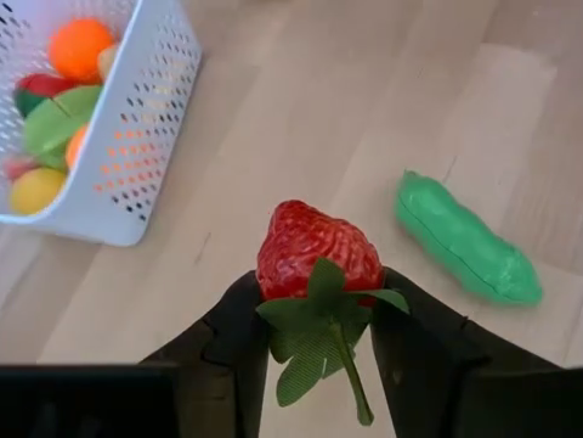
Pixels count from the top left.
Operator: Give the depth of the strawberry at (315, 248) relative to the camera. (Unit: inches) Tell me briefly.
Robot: Around 3.4 inches.
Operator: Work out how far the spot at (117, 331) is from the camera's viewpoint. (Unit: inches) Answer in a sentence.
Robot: Its depth is about 9.8 inches.
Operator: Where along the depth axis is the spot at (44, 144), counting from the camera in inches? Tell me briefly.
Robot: About 9.7 inches.
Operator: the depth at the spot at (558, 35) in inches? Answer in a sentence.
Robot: It's roughly 10.2 inches from the lens.
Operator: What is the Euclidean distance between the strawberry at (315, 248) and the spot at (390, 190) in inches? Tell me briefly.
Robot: Looks like 6.7 inches.
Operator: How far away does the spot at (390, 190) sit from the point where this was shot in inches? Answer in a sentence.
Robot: The depth is 9.7 inches.
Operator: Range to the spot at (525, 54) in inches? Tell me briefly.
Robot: 10.2 inches from the camera.
